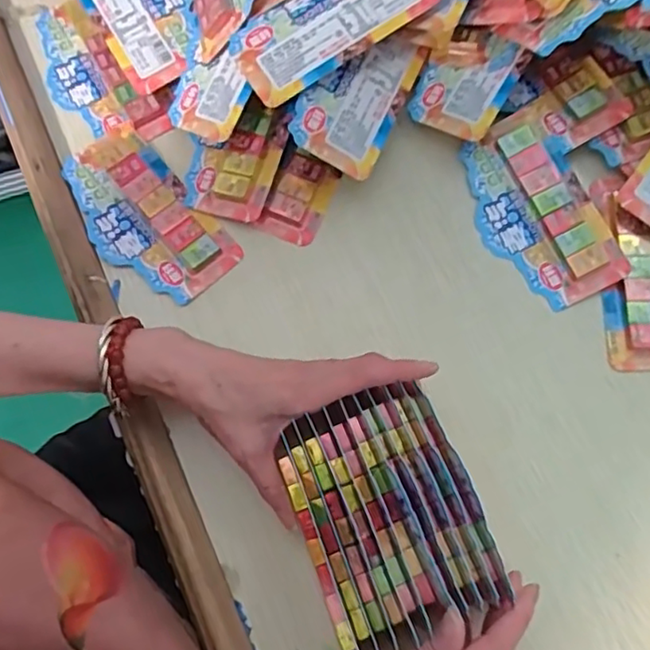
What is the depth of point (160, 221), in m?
0.443
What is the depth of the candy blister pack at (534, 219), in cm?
43.8
